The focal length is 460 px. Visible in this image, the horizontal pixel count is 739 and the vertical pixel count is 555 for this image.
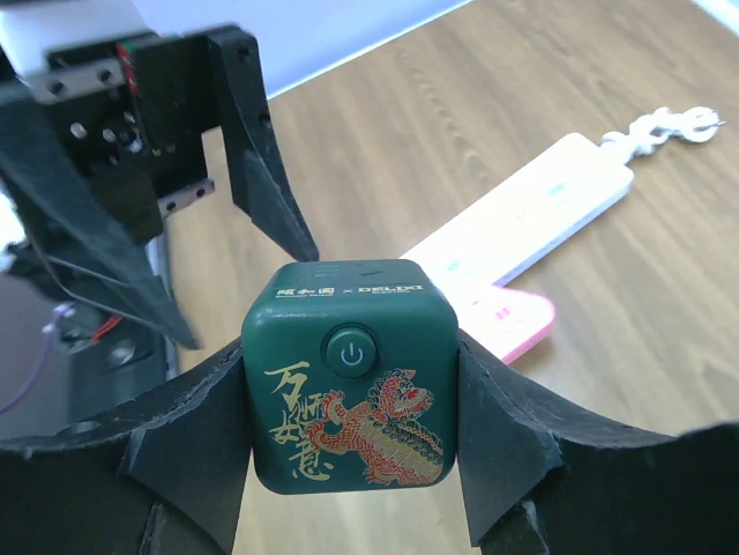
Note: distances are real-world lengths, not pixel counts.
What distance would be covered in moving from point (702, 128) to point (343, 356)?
49.6 cm

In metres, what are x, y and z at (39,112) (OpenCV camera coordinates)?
(-0.125, -0.063, 0.170)

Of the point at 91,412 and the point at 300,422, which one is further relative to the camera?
the point at 91,412

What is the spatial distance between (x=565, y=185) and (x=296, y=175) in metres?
0.322

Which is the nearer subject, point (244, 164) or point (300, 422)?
point (300, 422)

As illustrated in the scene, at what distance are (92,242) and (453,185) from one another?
38.9 centimetres

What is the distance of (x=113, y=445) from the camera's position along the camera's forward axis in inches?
2.46

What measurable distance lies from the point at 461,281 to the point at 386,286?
30.3 cm

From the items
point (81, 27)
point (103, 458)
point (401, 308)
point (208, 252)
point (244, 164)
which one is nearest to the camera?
point (103, 458)

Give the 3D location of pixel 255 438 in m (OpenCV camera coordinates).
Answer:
(-0.031, 0.042, 0.121)

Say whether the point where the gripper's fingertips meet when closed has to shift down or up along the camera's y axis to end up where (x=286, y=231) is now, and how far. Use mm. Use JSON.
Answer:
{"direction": "up", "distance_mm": 45}

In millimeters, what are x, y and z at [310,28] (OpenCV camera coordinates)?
(-89, -363, 652)

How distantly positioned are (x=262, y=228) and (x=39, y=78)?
116 mm

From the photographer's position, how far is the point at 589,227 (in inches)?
17.21

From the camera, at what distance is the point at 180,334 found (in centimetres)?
20.0

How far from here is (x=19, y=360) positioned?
0.580m

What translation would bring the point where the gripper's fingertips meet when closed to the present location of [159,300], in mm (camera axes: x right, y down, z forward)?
(-87, -11, 48)

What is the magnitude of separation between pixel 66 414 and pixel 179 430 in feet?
1.815

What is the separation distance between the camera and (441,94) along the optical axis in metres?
0.570

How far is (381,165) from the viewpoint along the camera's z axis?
548 mm

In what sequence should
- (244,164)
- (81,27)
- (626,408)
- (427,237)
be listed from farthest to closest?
(427,237), (626,408), (244,164), (81,27)

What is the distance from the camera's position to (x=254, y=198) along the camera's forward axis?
0.248m

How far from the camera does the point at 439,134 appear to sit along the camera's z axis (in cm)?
54.2

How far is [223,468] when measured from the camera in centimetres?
10.5

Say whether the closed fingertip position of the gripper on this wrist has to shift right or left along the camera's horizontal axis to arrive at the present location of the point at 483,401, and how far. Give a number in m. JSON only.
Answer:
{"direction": "right", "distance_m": 0.029}

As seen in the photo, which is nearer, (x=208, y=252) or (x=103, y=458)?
(x=103, y=458)

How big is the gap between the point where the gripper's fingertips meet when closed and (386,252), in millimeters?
347
